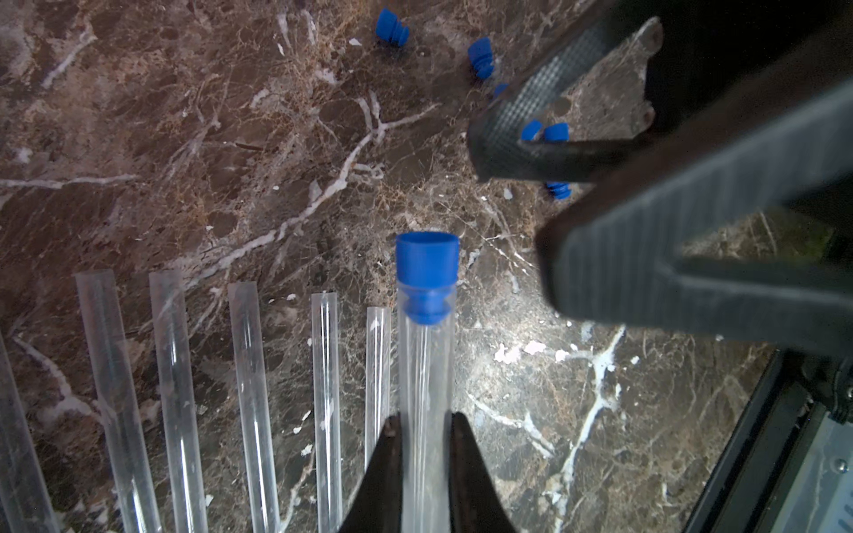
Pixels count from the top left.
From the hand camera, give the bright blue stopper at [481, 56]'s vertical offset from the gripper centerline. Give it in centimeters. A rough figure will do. up: 11 cm
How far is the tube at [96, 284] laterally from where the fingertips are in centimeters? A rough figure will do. left: 19 cm
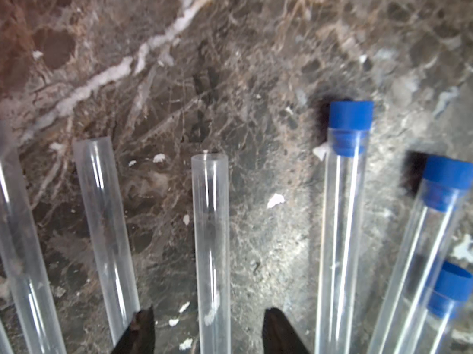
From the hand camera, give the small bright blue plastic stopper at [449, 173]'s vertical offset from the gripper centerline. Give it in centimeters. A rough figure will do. up: 3 cm
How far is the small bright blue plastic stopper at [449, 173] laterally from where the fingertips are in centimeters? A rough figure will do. right: 9 cm
